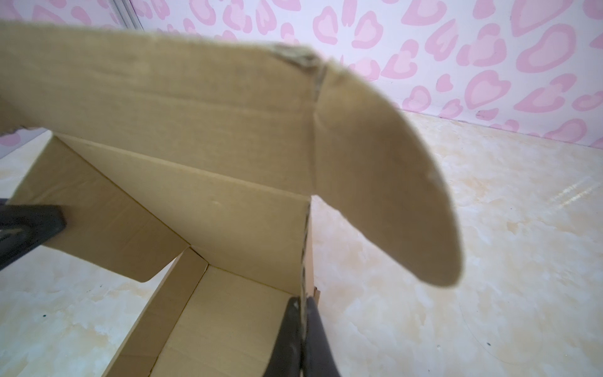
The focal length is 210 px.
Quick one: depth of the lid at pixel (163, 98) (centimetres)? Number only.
5.4

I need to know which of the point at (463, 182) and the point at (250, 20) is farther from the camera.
point at (250, 20)

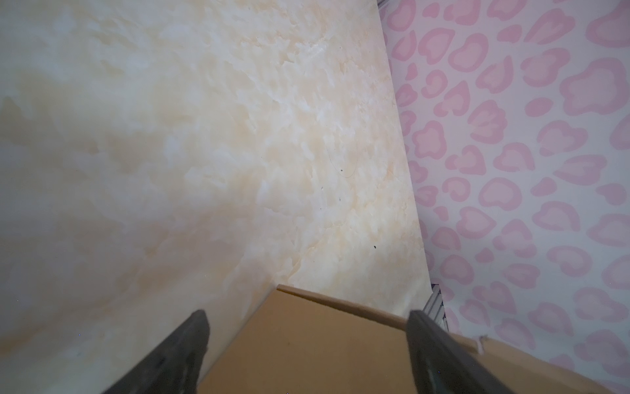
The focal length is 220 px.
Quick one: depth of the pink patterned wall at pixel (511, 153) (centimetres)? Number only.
47.4

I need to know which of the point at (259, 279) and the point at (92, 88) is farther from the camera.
point at (259, 279)

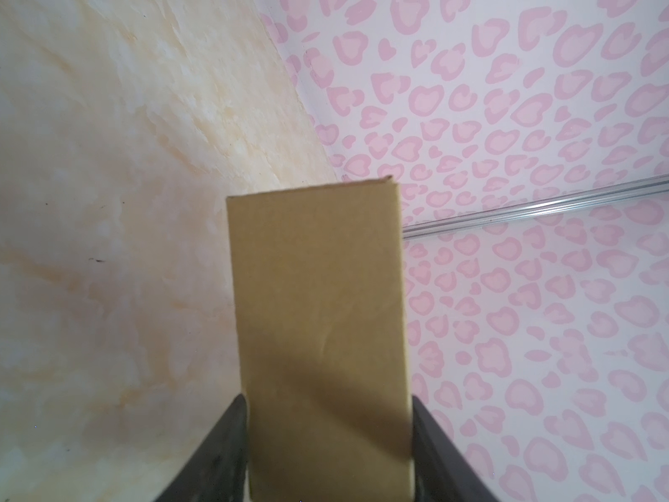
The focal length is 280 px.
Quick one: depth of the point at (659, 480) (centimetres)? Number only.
54.0

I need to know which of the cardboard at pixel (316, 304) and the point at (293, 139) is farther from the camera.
point at (293, 139)

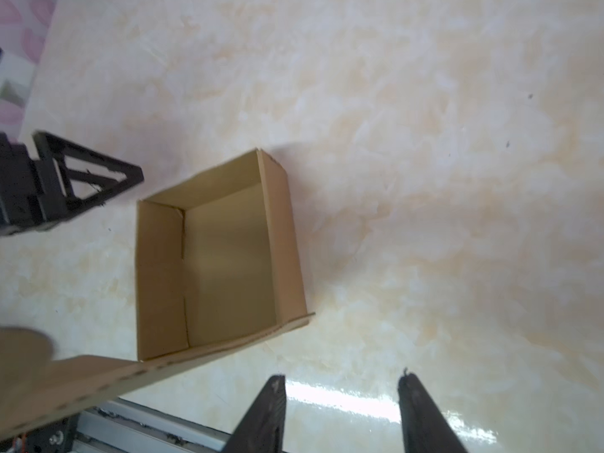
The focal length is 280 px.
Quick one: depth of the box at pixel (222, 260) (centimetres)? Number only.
32.8

